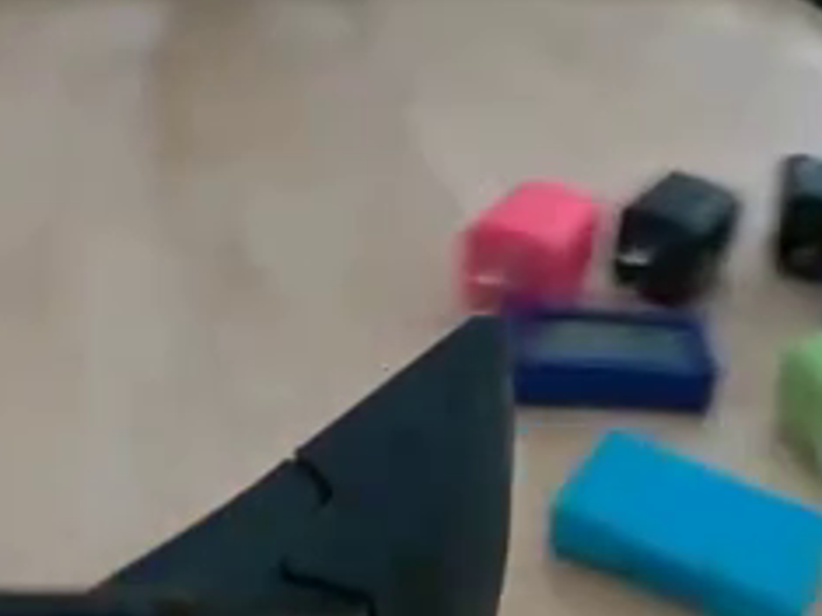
3 cm of clearance, enough for the pink-red plug cube at (529,243)?

No.

Which sits closer to the camera, the pink-red plug cube at (529,243) or the light blue block at (662,523), in this frame?

Closer: the light blue block

Give me a length estimate for the light blue block at (662,523).

close to 6.2 cm

